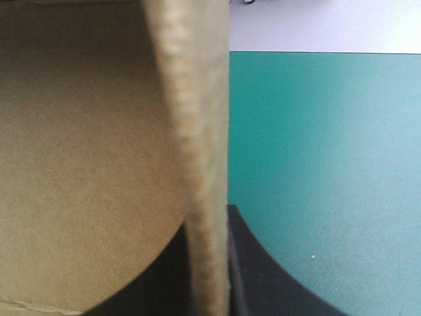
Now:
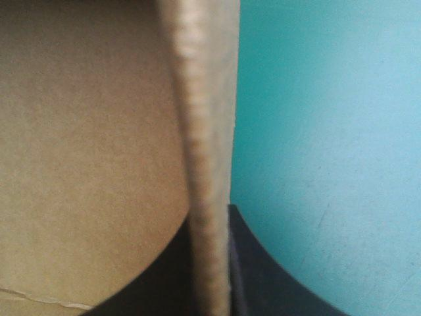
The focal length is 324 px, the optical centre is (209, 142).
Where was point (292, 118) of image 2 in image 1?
[285, 138]
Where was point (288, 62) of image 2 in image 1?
[281, 104]
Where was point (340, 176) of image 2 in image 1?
[317, 171]
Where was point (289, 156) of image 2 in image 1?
[283, 162]
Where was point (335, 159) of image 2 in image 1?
[314, 161]
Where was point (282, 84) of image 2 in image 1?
[278, 118]
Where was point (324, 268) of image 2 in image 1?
[308, 230]
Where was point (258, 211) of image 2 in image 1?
[264, 198]
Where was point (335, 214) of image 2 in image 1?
[314, 195]
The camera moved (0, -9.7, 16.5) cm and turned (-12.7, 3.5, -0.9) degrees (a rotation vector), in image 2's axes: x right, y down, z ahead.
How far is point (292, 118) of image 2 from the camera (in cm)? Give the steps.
Same point in image 1: (285, 138)
Lens distortion: small
Without the rotation = (285, 138) rotated by (12.7, -3.5, 0.9) degrees = (267, 66)
Disparity in y = 66 - 118 = -52 px
Pixels from centre = 66 - 142 = -76 px
Depth = (focal length * move down - pixels from centre * move ahead) / disparity = (324 * (-9.7) - (-76) * 16.5) / (-52) = (-3142.8 - (-1254)) / (-52) = -1888.8 / (-52) = 36.3 cm
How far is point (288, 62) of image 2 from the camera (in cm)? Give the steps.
Same point in image 1: (281, 104)
Lens distortion: small
Without the rotation = (281, 104) rotated by (12.7, -3.5, 0.9) degrees = (265, 30)
Disparity in y = 30 - 62 = -32 px
Pixels from centre = 30 - 142 = -112 px
Depth = (focal length * move down - pixels from centre * move ahead) / disparity = (324 * (-9.7) - (-112) * 16.5) / (-32) = (-3142.8 - (-1848)) / (-32) = -1294.8 / (-32) = 40.5 cm
